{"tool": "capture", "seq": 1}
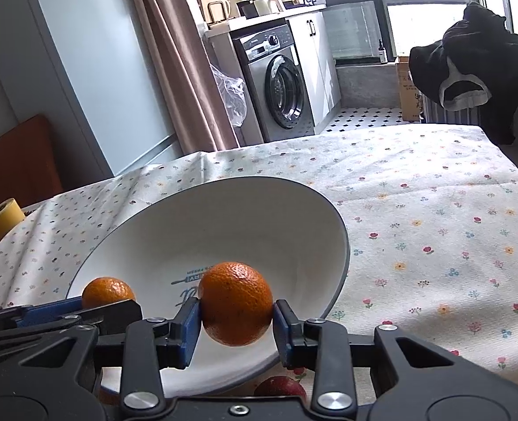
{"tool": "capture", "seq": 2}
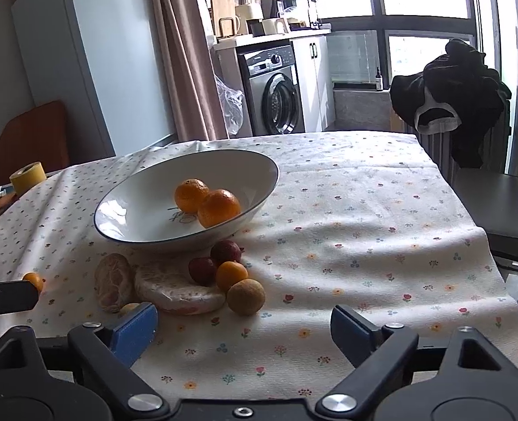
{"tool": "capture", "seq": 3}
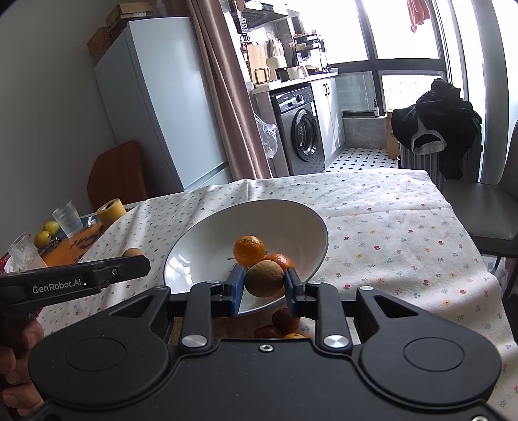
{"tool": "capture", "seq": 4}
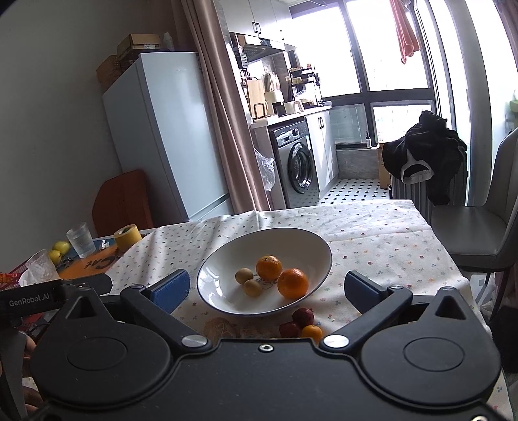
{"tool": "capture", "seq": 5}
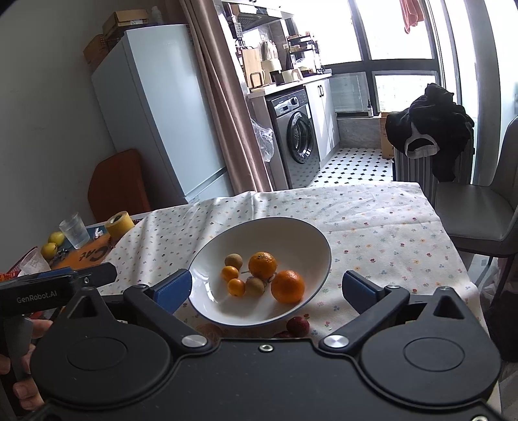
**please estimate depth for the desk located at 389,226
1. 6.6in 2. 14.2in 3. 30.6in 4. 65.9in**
2.

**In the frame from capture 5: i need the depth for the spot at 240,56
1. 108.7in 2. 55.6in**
2.

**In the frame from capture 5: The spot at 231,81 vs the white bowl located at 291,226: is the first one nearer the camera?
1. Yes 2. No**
2.

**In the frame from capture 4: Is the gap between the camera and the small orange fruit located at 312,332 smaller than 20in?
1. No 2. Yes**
2.

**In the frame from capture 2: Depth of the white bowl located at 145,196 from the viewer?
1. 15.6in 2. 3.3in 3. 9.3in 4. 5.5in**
1.

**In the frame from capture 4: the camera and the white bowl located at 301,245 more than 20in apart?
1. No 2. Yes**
1.

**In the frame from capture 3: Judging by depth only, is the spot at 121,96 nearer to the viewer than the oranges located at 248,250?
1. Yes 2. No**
2.

